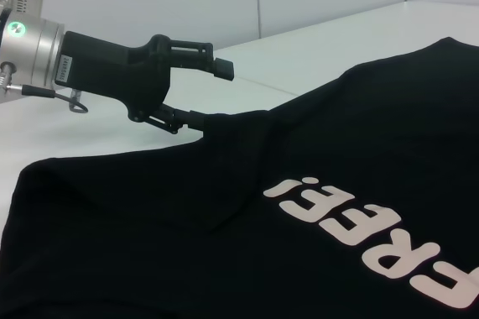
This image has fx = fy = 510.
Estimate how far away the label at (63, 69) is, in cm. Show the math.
Real size ~ 2.2 cm
Edge pixels: (61, 81), (67, 56)
Apparent size = sqrt((67 - 61)**2 + (81 - 56)**2) = 26 px
Depth = focal length * real size / apparent size = 510 * 2.2 / 26 = 43.2 cm
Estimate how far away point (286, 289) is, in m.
0.30
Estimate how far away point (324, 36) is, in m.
0.92
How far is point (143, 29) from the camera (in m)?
0.84
